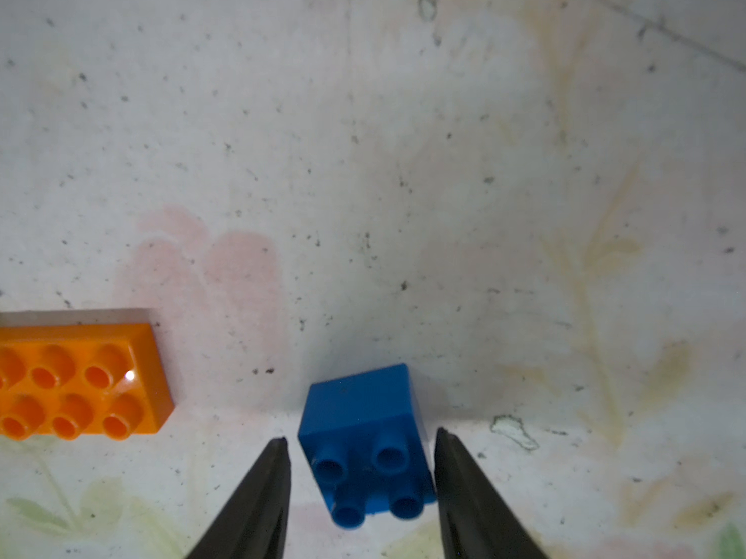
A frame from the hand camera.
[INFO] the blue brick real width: 3 cm
